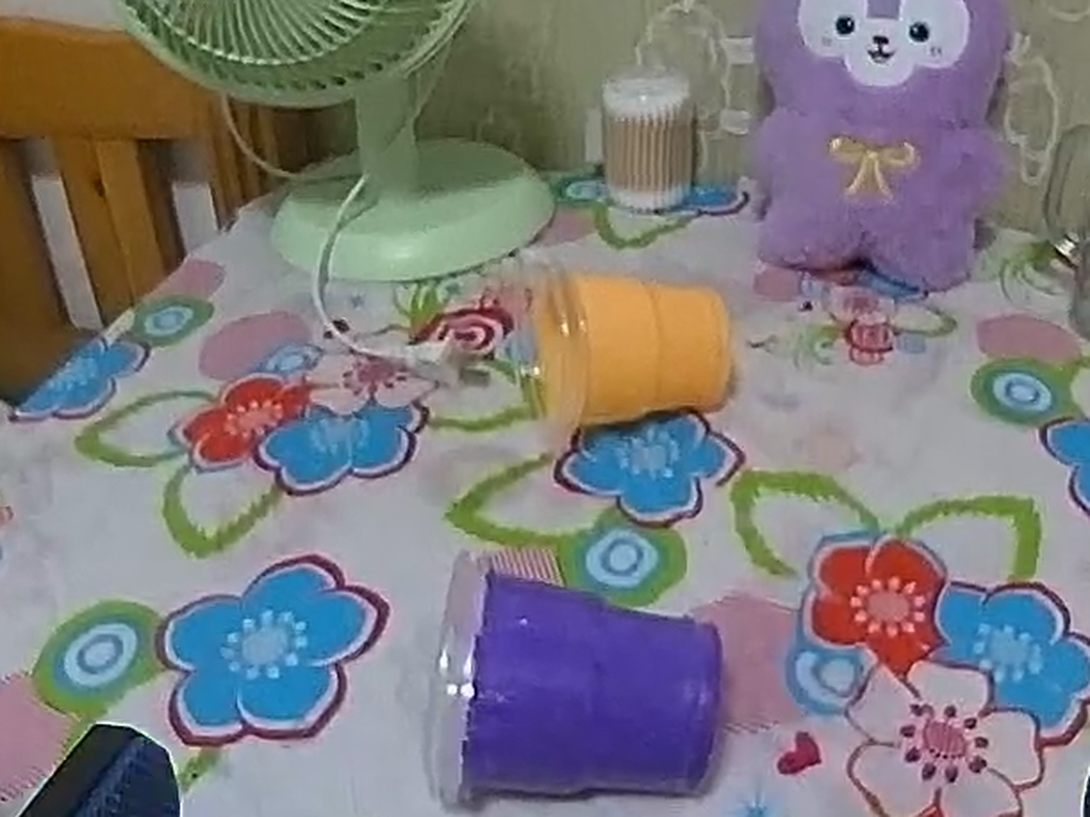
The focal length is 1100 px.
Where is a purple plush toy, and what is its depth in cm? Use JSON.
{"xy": [880, 22], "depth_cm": 54.3}
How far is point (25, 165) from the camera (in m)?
0.838
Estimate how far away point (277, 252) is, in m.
0.636
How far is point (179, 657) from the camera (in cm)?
37.7
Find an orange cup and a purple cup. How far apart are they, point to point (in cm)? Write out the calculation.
Orange cup: at (621, 352), depth ≈ 44.8 cm
Purple cup: at (562, 689), depth ≈ 29.8 cm
Gap across the image ≈ 10.4 cm
Depth gap = 44.8 - 29.8 = 15.0 cm
Straight-line distance = √(gap across the image² + depth gap²) = √(10.4² + 15.0²) = 18.3 cm
